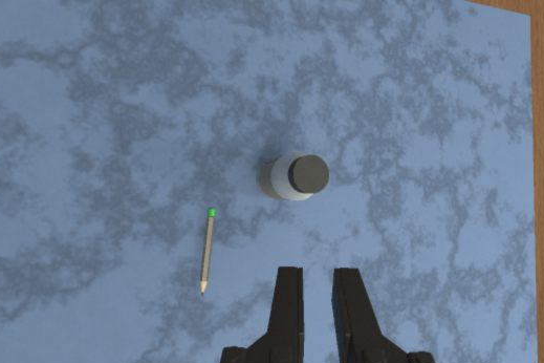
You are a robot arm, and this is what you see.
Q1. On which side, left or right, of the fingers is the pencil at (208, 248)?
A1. left

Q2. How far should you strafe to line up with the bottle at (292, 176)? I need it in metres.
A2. left 0.013 metres

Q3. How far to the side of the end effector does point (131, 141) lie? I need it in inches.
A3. left 6.5 inches

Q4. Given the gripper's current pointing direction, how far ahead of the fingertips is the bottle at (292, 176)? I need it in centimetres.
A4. 10.7 centimetres

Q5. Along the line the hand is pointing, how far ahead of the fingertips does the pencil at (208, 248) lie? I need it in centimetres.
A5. 14.1 centimetres

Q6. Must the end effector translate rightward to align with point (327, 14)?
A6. yes

